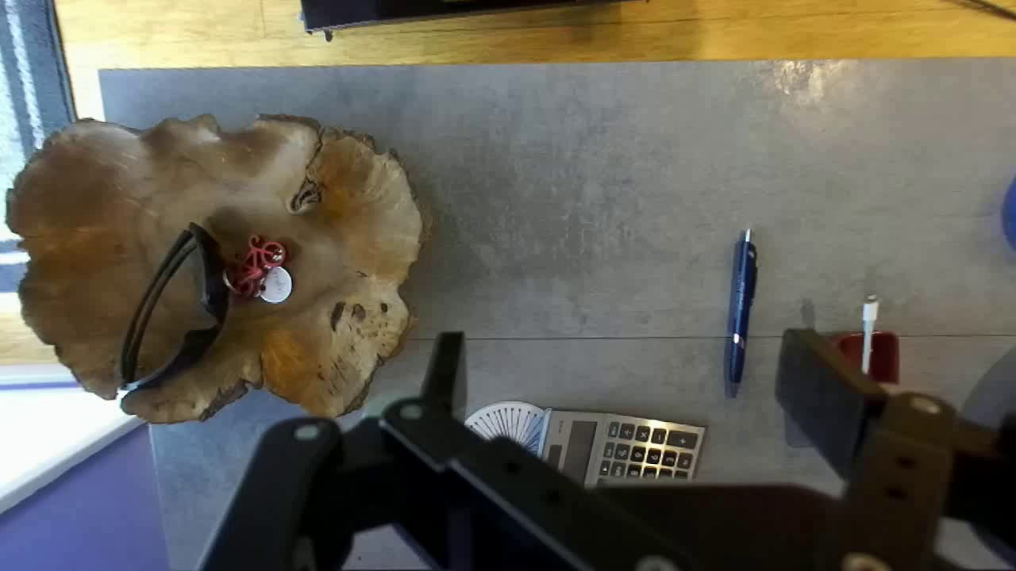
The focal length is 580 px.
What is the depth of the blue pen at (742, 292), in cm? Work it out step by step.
True size ≈ 14.4 cm
Opposite edges: (731, 396), (749, 229)
Size in pixels = √((749 - 731)² + (396 - 229)²) = 168 px
Distance from the camera = focal length × true size / size in pixels = 580 × 14.4 / 168 = 49.7 cm
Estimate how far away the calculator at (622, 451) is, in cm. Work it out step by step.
True size ≈ 13.8 cm
Opposite edges: (540, 445), (697, 458)
Size in pixels = √((697 - 540)² + (458 - 445)²) = 158 px
Distance from the camera = focal length × true size / size in pixels = 580 × 13.8 / 158 = 50.7 cm
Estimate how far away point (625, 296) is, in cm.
48.5
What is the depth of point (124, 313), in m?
0.47
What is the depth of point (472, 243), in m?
0.48
